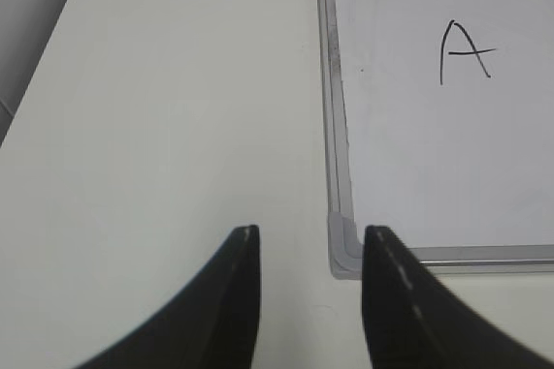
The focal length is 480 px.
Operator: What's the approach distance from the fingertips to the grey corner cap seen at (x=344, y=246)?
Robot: Around 204 millimetres.
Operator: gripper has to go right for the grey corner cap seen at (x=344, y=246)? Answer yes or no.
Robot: Yes.
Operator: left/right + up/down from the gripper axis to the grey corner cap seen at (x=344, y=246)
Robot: Right 34 millimetres, down 131 millimetres.
